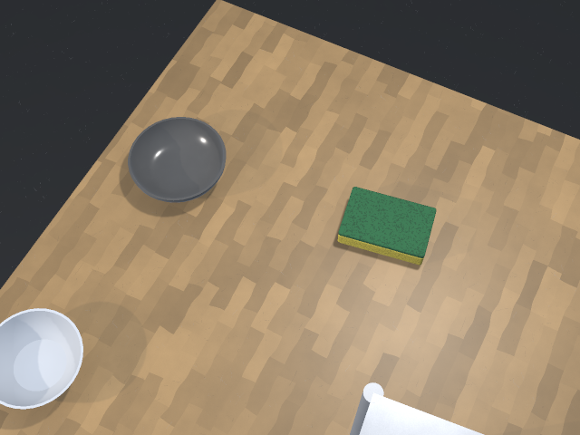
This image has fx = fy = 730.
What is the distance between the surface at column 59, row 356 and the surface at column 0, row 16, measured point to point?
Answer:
Just about 1.742m.
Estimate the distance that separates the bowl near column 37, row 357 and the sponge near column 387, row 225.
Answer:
approx 0.457m
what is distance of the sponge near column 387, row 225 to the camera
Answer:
I'd estimate 0.927m.
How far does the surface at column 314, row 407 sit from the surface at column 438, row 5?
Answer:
Approximately 1.746m.
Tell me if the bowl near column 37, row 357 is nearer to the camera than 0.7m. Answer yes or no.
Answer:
No
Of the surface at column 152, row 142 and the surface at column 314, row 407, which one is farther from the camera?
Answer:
The surface at column 152, row 142 lies farther out.
